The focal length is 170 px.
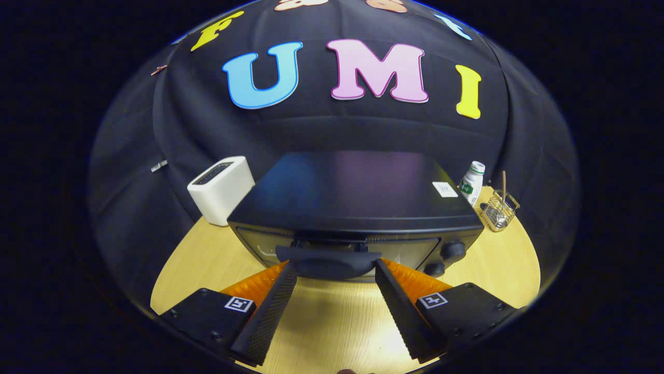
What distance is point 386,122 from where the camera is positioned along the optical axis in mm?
592

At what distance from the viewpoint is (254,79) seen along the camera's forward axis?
46.5cm

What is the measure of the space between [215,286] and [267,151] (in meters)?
0.600

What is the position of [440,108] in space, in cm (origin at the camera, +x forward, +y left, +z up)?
(53.5, -44.3, 41.8)

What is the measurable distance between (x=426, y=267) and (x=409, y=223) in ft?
0.378

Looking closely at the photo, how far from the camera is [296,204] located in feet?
0.630

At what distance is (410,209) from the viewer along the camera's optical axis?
0.178 metres

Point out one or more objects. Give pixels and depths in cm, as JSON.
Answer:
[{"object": "light wooden table", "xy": [207, 260], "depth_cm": 30.4}]

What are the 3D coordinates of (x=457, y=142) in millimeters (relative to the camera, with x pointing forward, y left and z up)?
(623, -579, 282)

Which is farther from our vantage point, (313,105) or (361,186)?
(313,105)

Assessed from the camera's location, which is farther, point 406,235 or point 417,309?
point 406,235

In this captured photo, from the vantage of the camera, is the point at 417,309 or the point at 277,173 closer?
the point at 417,309

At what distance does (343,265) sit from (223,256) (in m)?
0.349

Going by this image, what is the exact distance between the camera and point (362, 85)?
50.6 cm

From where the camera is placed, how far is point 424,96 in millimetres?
510

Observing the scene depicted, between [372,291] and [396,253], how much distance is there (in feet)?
0.456

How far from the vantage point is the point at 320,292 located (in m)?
0.254

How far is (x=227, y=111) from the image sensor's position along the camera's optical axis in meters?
0.531
